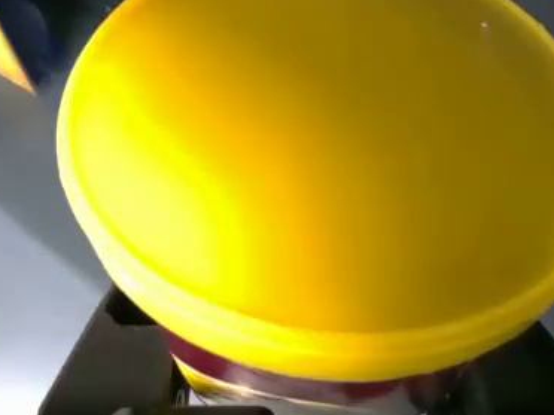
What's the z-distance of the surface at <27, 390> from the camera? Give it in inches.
11.4
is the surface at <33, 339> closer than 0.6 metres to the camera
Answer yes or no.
Yes
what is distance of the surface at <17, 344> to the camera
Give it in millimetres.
302
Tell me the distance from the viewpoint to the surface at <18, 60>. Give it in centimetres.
34.1
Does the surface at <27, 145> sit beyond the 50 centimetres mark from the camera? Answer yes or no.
No
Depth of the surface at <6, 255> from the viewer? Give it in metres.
0.331
